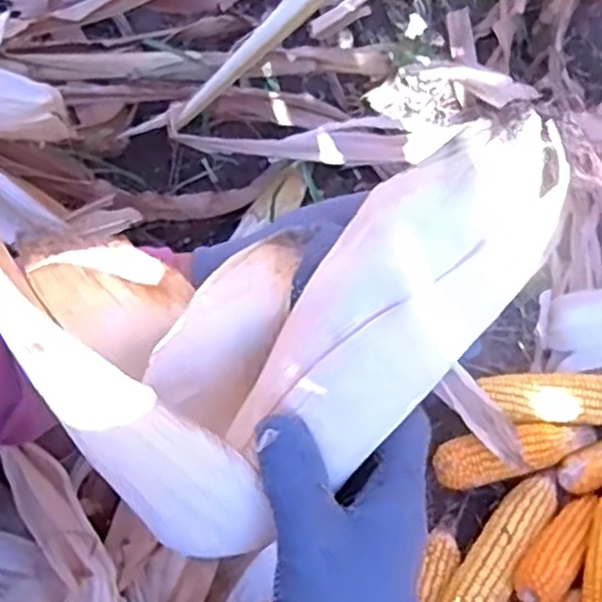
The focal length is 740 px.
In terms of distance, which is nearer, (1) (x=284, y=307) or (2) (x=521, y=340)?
(1) (x=284, y=307)

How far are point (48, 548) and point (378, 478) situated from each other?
44.3 centimetres

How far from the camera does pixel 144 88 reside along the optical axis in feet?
2.47

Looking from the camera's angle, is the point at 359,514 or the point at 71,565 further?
the point at 71,565

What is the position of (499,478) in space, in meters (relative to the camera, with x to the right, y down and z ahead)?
(0.189, 0.168, 0.706)

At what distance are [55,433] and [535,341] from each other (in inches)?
20.02

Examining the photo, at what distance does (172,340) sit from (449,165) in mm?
127

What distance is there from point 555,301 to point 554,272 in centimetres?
4.2

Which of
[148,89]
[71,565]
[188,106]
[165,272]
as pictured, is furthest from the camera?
[148,89]

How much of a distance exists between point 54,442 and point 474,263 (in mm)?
614

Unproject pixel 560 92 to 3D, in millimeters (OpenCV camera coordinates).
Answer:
(314, -253, 864)

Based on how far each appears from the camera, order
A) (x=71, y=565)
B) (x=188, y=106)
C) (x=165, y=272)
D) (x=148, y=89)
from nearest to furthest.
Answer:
(x=165, y=272) → (x=188, y=106) → (x=71, y=565) → (x=148, y=89)

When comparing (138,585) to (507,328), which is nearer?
(138,585)

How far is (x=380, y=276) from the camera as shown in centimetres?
27.9

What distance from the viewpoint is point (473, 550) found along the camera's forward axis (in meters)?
0.68

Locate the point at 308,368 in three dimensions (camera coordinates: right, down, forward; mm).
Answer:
(3, 27, 301)

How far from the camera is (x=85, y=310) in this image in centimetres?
30.6

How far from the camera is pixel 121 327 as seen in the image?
0.32 meters

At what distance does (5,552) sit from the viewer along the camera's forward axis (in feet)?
2.22

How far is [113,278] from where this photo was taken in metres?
0.29

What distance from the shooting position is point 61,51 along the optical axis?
74.4 cm

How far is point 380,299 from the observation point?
0.919ft
